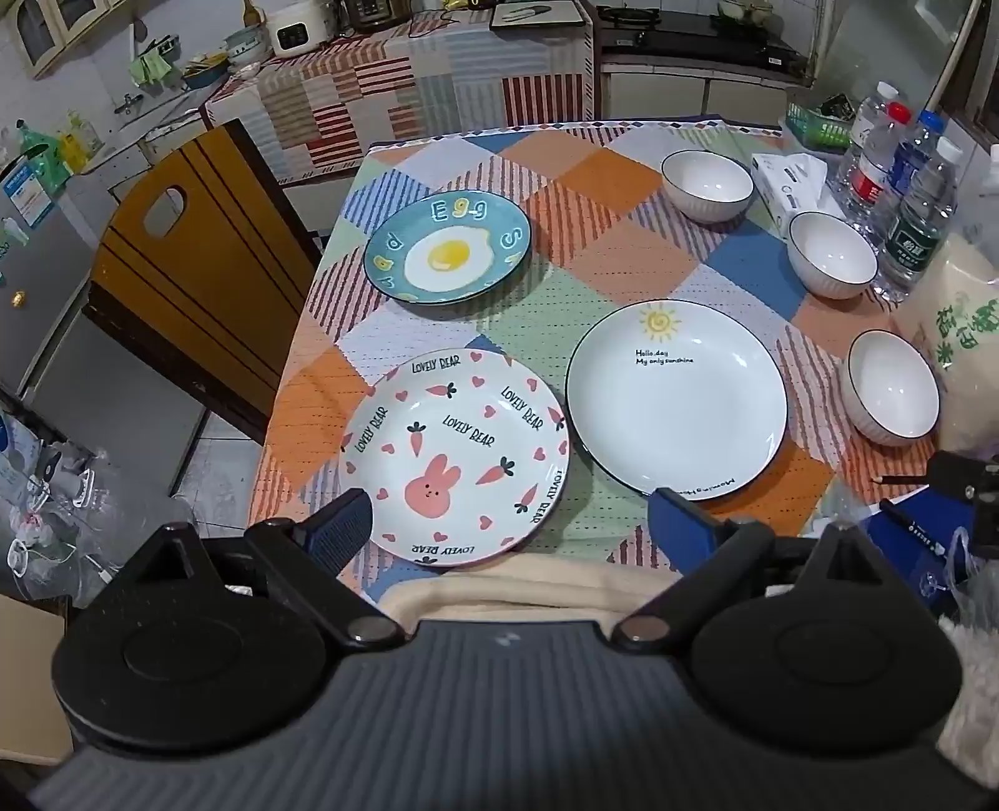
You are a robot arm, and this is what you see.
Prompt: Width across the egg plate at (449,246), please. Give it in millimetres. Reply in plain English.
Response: The real width of the egg plate at (449,246) is roughly 195 mm.

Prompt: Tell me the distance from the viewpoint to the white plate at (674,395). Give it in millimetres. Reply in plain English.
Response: From the viewpoint of this photo, the white plate at (674,395) is 405 mm away.

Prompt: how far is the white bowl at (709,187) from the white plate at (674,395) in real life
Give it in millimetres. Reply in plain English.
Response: The distance from the white plate at (674,395) to the white bowl at (709,187) is 317 mm.

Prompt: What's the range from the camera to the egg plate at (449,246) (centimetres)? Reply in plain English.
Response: From where the picture was taken, the egg plate at (449,246) is about 54.4 cm away.

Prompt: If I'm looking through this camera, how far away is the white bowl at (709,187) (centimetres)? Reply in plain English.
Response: In camera coordinates, the white bowl at (709,187) has a depth of 53.0 cm.

